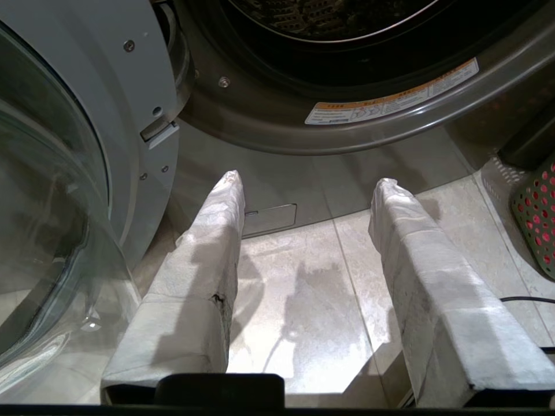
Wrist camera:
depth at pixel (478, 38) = 468 mm
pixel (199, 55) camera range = 365 mm
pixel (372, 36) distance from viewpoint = 517 mm
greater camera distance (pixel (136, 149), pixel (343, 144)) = Pixel (343, 144)
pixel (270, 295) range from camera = 744 mm
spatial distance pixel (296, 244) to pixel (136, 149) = 526 mm
